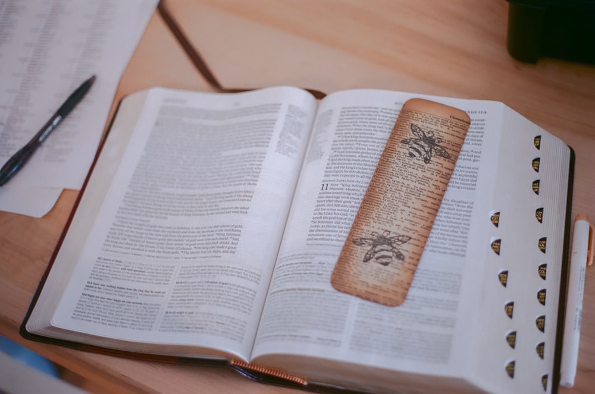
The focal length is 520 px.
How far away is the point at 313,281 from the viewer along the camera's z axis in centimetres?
51

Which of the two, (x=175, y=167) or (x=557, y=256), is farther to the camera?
(x=175, y=167)

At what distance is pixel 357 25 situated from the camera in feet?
2.36

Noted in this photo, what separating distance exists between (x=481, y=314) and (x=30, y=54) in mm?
722

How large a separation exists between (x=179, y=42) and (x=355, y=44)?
0.26 meters

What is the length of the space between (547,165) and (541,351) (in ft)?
0.64

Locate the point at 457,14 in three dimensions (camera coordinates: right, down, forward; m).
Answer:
(0.22, -0.25, 0.70)

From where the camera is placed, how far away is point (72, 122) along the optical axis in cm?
71

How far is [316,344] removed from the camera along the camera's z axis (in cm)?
47

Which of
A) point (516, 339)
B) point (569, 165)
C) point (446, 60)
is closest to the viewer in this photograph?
point (516, 339)

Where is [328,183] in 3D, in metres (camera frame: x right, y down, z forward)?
(0.03, -0.01, 0.56)

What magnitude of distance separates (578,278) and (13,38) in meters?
0.83

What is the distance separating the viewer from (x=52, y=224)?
2.08 feet

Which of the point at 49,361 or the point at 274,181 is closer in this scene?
the point at 274,181

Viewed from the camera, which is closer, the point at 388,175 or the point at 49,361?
the point at 388,175

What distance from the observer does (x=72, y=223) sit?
620 mm

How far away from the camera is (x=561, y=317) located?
0.50 m

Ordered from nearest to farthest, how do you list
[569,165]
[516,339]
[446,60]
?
[516,339] → [569,165] → [446,60]

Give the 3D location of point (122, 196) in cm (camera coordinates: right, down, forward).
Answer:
(-21, 0, 62)

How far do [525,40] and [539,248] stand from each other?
26cm

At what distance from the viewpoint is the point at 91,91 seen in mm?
733

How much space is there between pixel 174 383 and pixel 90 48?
51cm

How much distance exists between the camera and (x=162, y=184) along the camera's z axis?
620 millimetres
